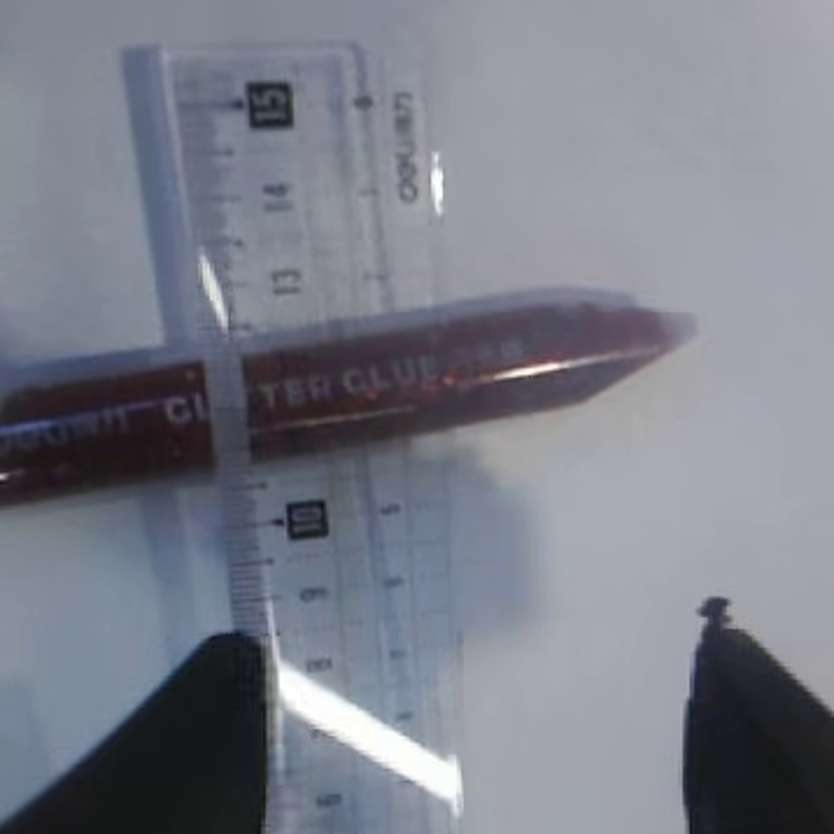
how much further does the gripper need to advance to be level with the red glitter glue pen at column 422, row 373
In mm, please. Around 33 mm to go.
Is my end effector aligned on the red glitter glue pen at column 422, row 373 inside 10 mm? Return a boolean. false
